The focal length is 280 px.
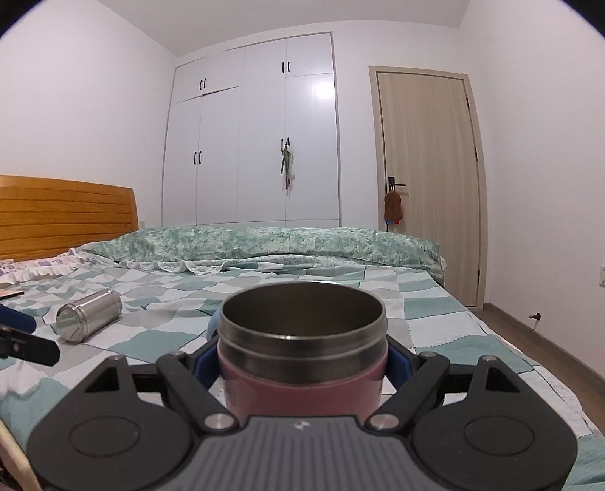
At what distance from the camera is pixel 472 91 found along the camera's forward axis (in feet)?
5.72

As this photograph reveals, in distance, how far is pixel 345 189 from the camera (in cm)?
211.3

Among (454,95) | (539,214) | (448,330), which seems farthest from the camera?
(454,95)

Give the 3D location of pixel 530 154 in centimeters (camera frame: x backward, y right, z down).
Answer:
(-117.8, 136.4, -70.9)

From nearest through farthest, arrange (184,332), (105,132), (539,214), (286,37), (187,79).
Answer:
(184,332)
(539,214)
(105,132)
(286,37)
(187,79)

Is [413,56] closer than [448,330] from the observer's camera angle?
No

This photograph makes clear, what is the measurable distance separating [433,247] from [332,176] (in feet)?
4.18

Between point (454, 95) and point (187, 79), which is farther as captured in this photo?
point (187, 79)

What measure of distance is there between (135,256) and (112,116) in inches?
58.70

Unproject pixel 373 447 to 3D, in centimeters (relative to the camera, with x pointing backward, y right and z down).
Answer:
(-4.9, 1.4, 3.7)

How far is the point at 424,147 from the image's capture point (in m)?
1.94

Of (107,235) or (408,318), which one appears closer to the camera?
(408,318)

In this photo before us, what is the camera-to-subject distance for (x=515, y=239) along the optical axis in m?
1.50

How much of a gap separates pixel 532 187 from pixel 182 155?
287.1 centimetres

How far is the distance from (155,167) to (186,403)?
2873 millimetres

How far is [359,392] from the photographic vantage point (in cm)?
9.6

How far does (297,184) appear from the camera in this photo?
2.18m

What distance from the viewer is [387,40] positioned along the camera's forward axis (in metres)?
1.82

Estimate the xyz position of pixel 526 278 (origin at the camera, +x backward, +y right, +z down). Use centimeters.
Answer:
(-137.0, 139.9, 4.7)

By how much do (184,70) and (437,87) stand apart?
2536 mm

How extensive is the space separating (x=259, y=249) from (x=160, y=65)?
8.598 ft

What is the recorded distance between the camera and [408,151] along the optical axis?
1.97 meters

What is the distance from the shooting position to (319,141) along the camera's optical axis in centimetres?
209.8
